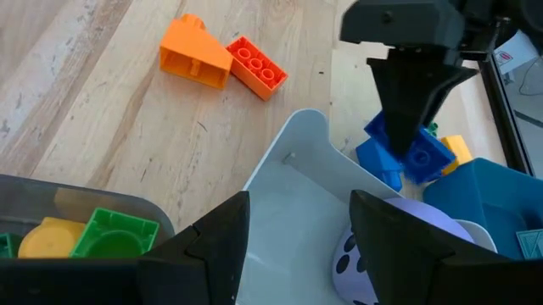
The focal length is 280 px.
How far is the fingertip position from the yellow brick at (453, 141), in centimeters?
About 30.5 cm
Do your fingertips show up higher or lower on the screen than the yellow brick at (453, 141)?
Lower
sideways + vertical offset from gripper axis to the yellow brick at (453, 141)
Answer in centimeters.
20.7 cm right / 4.5 cm down
